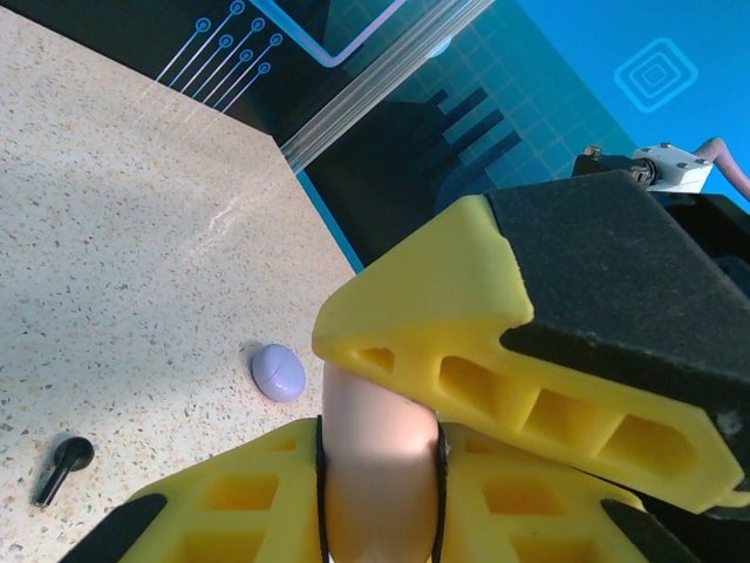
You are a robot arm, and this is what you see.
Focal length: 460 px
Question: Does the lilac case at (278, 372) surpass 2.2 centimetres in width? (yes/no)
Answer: yes

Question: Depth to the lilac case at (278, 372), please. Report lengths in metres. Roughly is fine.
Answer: 0.36 metres

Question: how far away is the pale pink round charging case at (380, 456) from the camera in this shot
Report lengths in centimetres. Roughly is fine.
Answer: 7 centimetres

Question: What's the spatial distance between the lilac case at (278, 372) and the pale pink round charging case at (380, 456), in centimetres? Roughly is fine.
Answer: 30 centimetres

